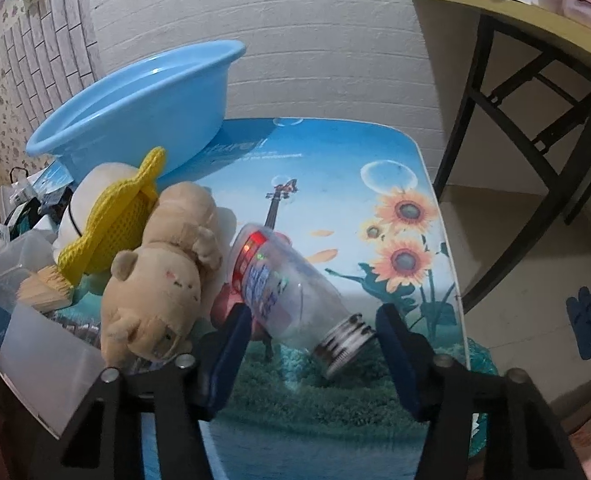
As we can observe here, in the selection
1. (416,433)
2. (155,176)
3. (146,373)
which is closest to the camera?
(146,373)

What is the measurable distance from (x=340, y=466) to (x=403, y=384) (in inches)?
2.43

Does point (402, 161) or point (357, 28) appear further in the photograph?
point (357, 28)

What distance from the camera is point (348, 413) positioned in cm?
10.8

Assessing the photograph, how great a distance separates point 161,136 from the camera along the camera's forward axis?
7.43 inches

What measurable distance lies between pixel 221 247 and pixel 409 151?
0.644 feet

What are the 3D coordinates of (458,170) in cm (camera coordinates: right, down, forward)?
(57.7, -25.0, 81.2)

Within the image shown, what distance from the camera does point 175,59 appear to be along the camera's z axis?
0.29m

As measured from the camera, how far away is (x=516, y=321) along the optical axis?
591 mm

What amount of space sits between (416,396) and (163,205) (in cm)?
15.0

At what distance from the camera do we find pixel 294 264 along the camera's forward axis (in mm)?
122

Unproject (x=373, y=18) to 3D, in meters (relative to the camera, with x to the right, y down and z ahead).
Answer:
(0.179, -0.544, 0.474)

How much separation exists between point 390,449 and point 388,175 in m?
0.20

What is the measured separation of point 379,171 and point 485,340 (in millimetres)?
674

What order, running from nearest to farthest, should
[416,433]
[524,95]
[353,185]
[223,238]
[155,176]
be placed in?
[416,433] < [155,176] < [223,238] < [353,185] < [524,95]

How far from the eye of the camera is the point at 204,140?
23.6cm

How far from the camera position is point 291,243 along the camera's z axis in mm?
176

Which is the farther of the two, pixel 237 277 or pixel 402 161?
pixel 402 161

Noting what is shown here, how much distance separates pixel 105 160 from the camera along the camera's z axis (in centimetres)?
17.6

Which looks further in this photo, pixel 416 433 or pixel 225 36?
pixel 225 36

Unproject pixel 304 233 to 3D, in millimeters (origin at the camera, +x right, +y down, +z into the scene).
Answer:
(6, -4, 181)

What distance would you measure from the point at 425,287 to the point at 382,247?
0.04 m

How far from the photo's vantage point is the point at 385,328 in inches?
3.84
